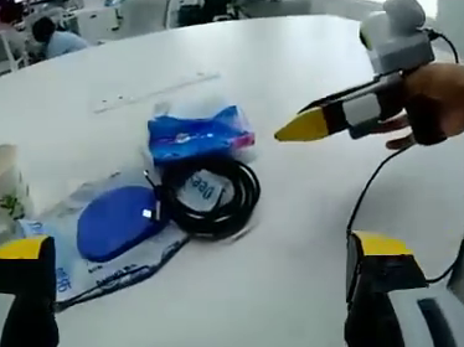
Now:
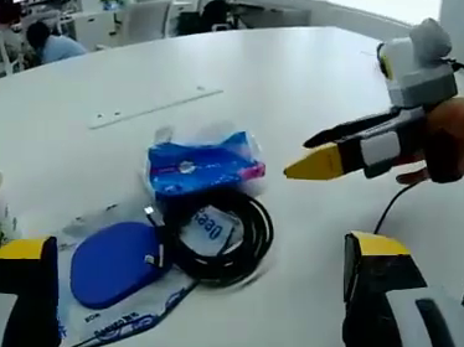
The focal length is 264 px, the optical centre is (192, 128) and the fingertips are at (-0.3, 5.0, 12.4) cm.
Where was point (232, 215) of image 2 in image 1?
[223, 177]
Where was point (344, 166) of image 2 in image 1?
[329, 127]
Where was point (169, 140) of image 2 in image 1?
[166, 114]
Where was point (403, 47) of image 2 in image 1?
[379, 19]
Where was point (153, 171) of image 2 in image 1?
[152, 141]
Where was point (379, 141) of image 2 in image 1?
[359, 103]
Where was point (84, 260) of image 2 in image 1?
[90, 220]
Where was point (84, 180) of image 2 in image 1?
[90, 154]
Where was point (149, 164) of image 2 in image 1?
[148, 135]
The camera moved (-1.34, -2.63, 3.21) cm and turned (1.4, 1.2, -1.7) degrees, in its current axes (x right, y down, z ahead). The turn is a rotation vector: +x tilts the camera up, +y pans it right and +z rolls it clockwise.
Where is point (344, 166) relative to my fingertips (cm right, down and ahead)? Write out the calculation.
Same point in image 1: (329, 127)
Lens distortion: too large to triangulate
Estimated depth ≈ 18.9 cm
Right of the camera ≈ 12.5 cm
Down from the camera ≈ 3.1 cm
Offset = (right, down, depth) - fingertips = (12.5, 3.1, 18.9) - (-0.3, 5.0, 12.4) = (12.8, -1.9, 6.5) cm
Would closing now pinch that exact spot? no
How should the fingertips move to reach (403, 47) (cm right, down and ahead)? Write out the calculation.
Same point in image 1: (379, 19)
Lens distortion: too large to triangulate
Estimated depth ≈ 16.7 cm
Right of the camera ≈ 18.6 cm
Down from the camera ≈ -7.1 cm
Offset = (right, down, depth) - fingertips = (18.6, -7.1, 16.7) - (-0.3, 5.0, 12.4) = (18.9, -12.1, 4.3) cm
Would closing now pinch that exact spot? no
